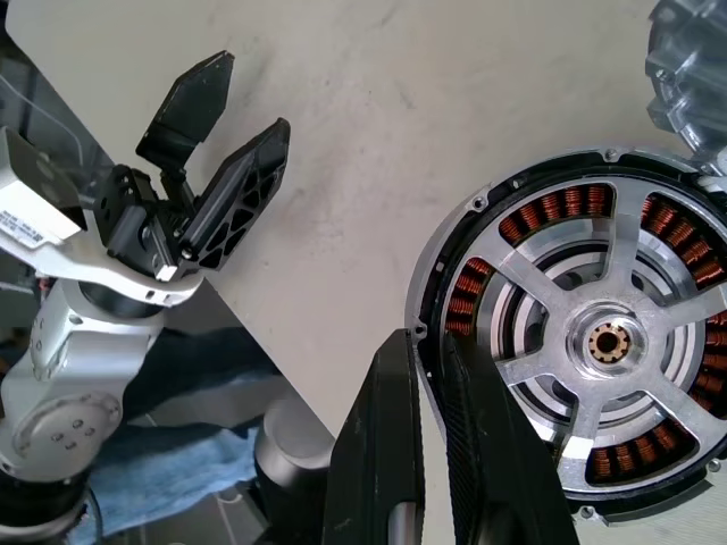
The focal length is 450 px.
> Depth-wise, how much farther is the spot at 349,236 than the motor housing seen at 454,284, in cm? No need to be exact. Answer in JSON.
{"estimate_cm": 15}
